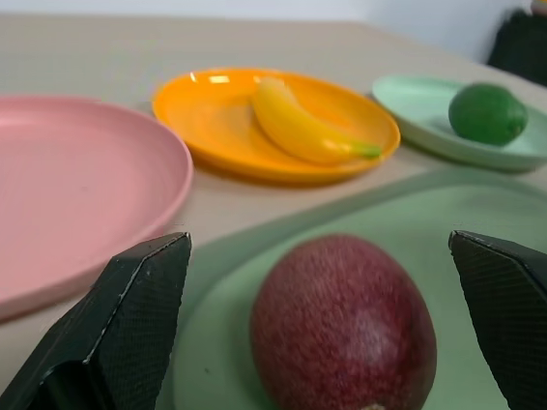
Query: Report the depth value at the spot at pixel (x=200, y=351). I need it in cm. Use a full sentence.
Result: Relative to the camera, the spot at pixel (x=200, y=351) sits at a depth of 14.3 centimeters.
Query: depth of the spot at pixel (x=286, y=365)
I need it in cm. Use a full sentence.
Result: The camera is separated from the spot at pixel (x=286, y=365) by 10.7 centimeters.
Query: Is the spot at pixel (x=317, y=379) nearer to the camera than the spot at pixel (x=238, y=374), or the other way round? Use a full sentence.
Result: Between the spot at pixel (x=238, y=374) and the spot at pixel (x=317, y=379), the one closer to the camera is the spot at pixel (x=317, y=379).
